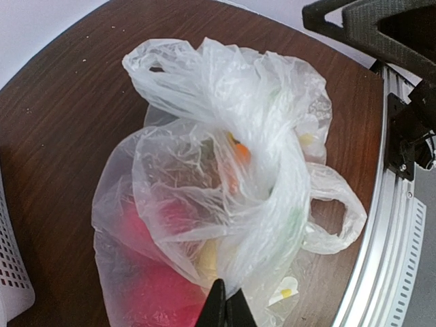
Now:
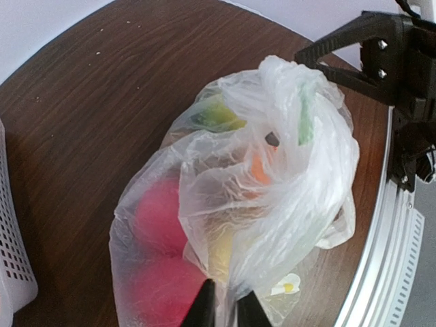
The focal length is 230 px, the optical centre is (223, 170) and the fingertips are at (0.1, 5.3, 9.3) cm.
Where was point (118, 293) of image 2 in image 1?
[109, 304]
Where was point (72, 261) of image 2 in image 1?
[66, 267]
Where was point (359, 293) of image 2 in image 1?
[358, 289]
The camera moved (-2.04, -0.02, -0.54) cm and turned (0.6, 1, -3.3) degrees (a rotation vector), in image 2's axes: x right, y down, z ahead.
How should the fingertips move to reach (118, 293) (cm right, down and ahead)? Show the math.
Same point in image 1: (109, 304)
Lens distortion: too large to triangulate
Depth ≈ 19.7 cm
Right of the camera ≈ -10.8 cm
Down from the camera ≈ 12.6 cm
From the fingertips = (right, down, depth) − fingertips = (-10.8, 12.6, 19.7) − (0.1, 5.3, 9.3) = (-10.9, 7.3, 10.4) cm
Is that point where the fingertips would close? no
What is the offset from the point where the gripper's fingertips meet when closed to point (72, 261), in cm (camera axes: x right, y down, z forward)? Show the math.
Same point in image 1: (66, 267)
Lens distortion: too large to triangulate
Depth ≈ 21.2 cm
Right of the camera ≈ -17.5 cm
Down from the camera ≈ 10.5 cm
From the fingertips = (right, down, depth) − fingertips = (-17.5, 10.5, 21.2) − (0.1, 5.3, 9.3) = (-17.6, 5.2, 11.9) cm
Is that point where the fingertips would close? no
